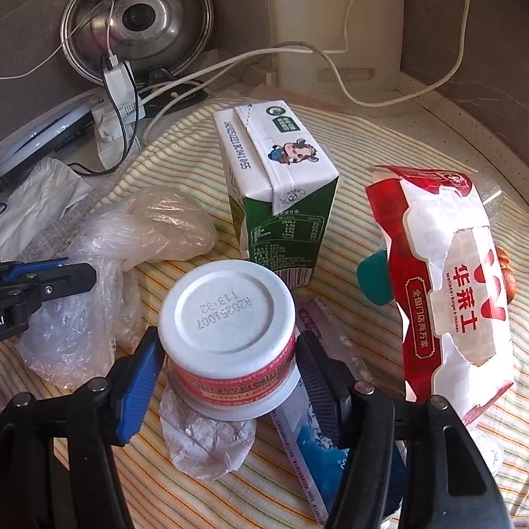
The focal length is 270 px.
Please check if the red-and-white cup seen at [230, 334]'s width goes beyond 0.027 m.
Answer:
yes
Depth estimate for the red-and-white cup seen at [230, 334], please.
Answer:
0.101 m
